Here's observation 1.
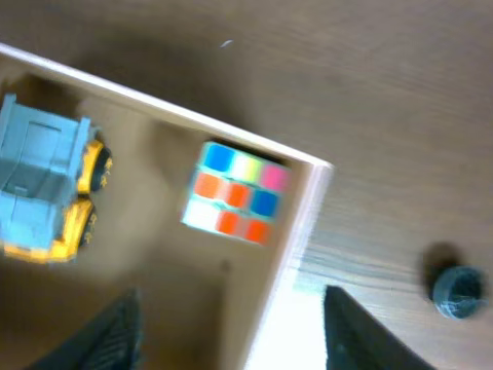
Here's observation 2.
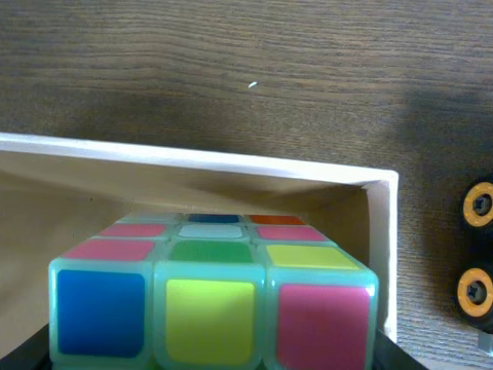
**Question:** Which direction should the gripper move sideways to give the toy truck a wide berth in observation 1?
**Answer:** right

